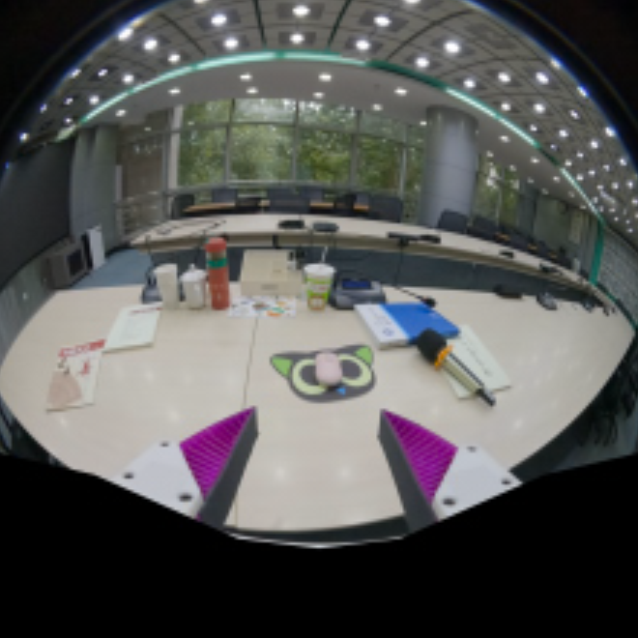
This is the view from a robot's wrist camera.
| pixel (195, 337) depth from viewpoint | 0.63m. |
| pixel (143, 259) depth from viewpoint | 3.42m. |
| pixel (172, 247) depth from viewpoint | 1.71m. |
